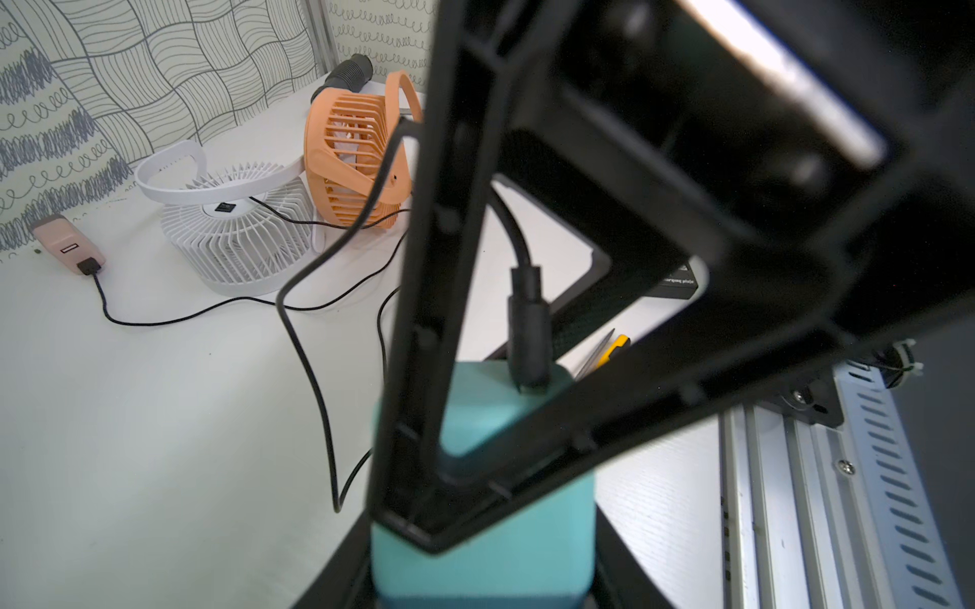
For a student exercise: find the displacement, in the gripper frame, from the fingertips to the orange desk fan near x=350, y=123. Give it in metres. Roughly is fine. Answer in a sentence.

Head 0.12 metres to the left, 0.08 metres up and 0.30 metres forward.

What about the white round grille fan near x=245, y=250, within 0.59 metres of the jaw tips? Yes or no?

yes

